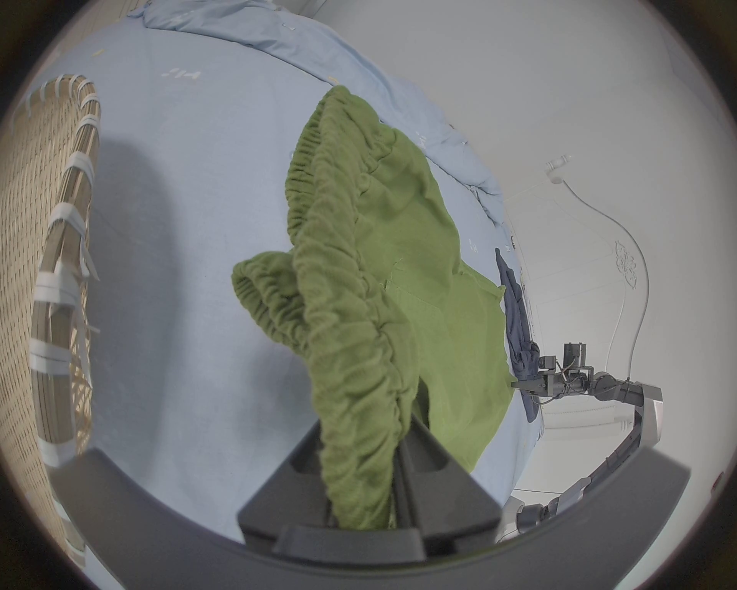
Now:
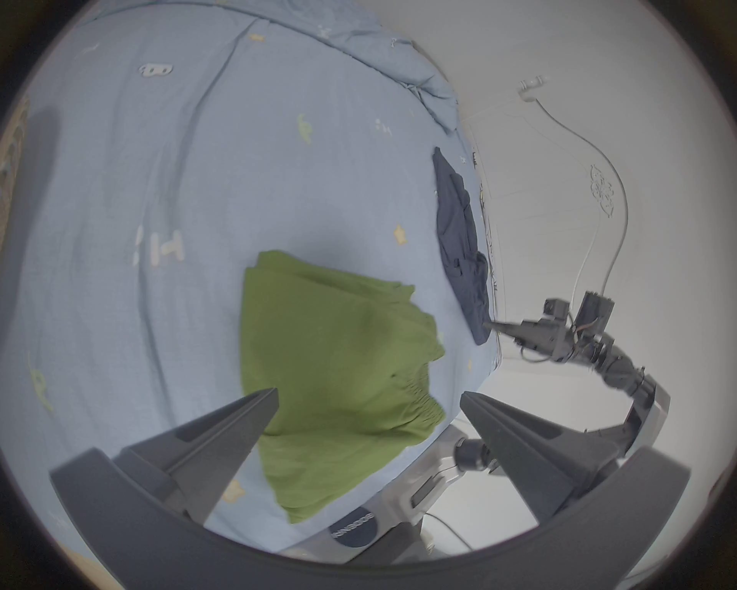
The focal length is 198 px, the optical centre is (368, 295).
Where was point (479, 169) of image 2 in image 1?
[517, 252]
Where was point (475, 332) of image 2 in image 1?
[529, 412]
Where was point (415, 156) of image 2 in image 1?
[489, 266]
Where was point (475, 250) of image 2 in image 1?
[528, 340]
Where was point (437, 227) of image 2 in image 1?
[506, 329]
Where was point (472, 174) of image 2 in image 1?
[514, 259]
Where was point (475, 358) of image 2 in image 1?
[528, 434]
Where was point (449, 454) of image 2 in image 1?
[512, 520]
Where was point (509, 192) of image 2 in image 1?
[546, 274]
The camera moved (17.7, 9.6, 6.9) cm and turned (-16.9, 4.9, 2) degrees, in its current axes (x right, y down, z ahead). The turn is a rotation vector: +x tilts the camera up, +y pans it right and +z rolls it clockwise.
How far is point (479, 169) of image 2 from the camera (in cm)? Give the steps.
Same point in image 1: (517, 252)
Lens distortion: too large to triangulate
Depth by eye ≈ 81.1 cm
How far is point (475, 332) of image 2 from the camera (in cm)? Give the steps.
Same point in image 1: (529, 412)
Lens distortion: too large to triangulate
Depth by eye ≈ 55.6 cm
